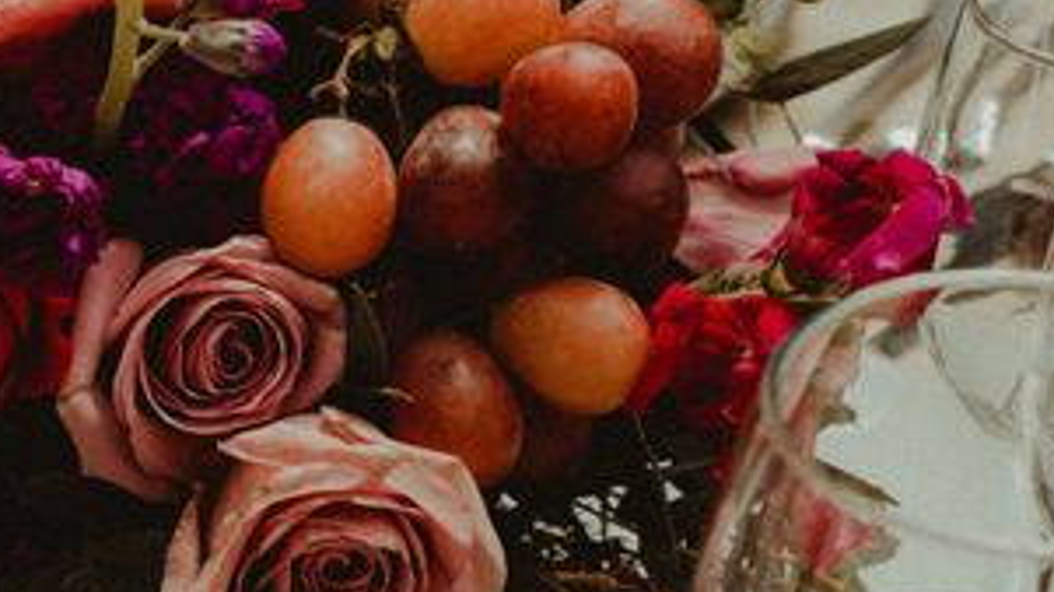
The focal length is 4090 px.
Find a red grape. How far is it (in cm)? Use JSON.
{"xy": [572, 345], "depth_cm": 68.1}
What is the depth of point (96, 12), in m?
0.69
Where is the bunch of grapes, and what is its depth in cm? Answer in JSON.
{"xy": [509, 208], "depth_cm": 68.4}
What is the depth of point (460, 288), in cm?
70.0
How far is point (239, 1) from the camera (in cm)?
68.5
